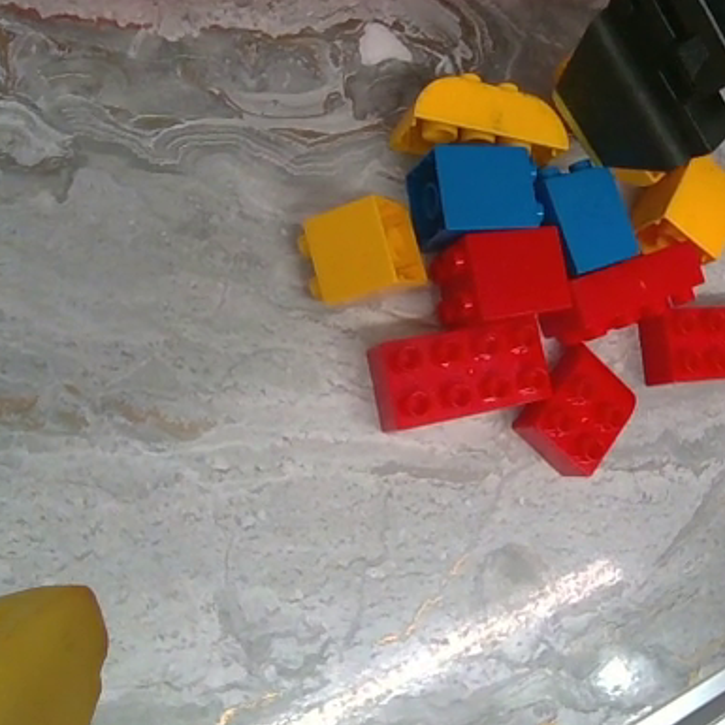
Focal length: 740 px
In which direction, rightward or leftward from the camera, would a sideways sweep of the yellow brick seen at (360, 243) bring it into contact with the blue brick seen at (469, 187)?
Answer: rightward
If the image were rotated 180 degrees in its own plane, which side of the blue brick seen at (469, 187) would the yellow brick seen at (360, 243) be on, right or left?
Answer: right
